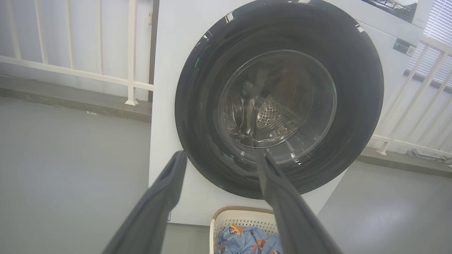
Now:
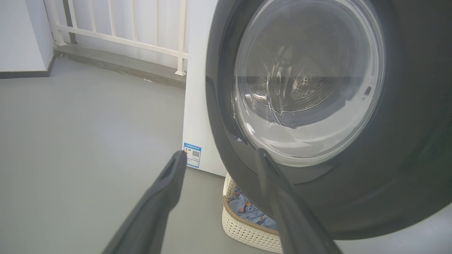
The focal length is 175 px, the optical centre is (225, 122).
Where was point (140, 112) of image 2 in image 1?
[84, 155]
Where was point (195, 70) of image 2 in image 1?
[161, 114]
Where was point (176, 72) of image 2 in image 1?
[127, 101]
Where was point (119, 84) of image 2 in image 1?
[52, 121]
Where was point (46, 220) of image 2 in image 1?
out of view
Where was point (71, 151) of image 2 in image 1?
out of view
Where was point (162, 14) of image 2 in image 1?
[107, 40]
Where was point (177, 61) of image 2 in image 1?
[127, 90]
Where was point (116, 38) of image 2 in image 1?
[48, 66]
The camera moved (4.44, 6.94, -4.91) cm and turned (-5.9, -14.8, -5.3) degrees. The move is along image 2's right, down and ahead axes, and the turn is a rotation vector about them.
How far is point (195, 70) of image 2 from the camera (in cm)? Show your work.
Match in image 1: (161, 114)
Lens distortion: small
Corrected for the turn = (161, 114) rotated by (5.9, 14.8, 5.3) degrees = (210, 93)
Disparity in y = 93 - 70 = 23 px
Pixels from centre = 93 - 122 = -29 px
Depth = (focal length × move down - pixels from centre × move ahead) / disparity = (175 × 6.94 - (-29) × (-4.91)) / 23 = (1214.5 - 142.39) / 23 = 1072.11 / 23 = 46.6 cm
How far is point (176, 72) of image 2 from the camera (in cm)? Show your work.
Match in image 1: (127, 101)
Lens distortion: small
Corrected for the turn = (127, 101) rotated by (5.9, 14.8, 5.3) degrees = (182, 79)
Disparity in y = 79 - 72 = 7 px, too small to triangulate
Depth by eye ≈ 124.1 cm
